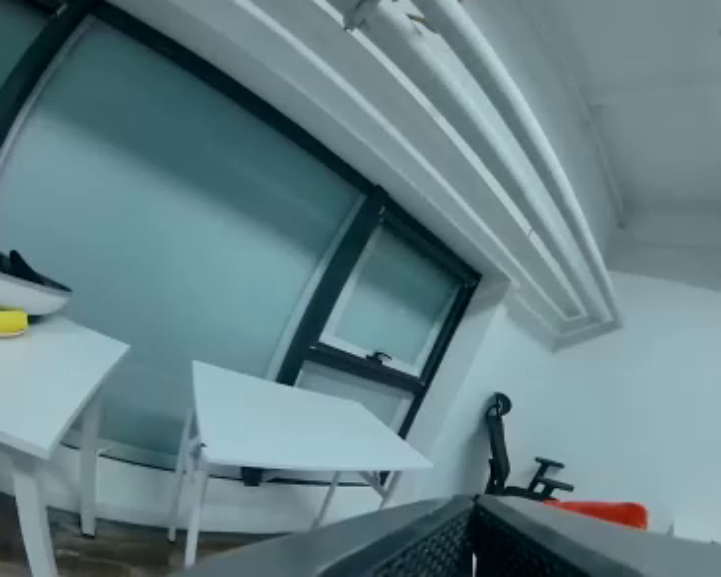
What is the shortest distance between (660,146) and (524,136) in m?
1.655

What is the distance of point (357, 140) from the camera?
1.220 m

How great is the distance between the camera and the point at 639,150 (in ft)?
5.086

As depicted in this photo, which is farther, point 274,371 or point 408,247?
point 408,247

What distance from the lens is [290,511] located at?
1319 mm

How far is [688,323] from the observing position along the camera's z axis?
121.8 cm

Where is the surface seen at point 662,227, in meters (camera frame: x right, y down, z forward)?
(2.451, -0.673, 1.685)

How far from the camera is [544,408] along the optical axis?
182.6 centimetres

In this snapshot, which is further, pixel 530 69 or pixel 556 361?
pixel 556 361

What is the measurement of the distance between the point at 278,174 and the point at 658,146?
2.474 m

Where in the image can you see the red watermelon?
(597, 514)

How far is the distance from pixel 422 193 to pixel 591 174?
153.9 centimetres

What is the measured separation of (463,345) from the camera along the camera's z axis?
172.9 centimetres

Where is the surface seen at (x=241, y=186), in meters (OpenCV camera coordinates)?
(-0.526, -0.444, 1.348)

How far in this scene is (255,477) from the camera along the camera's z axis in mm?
1406

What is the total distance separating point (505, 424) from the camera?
186.6 centimetres

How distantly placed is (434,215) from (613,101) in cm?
157.8
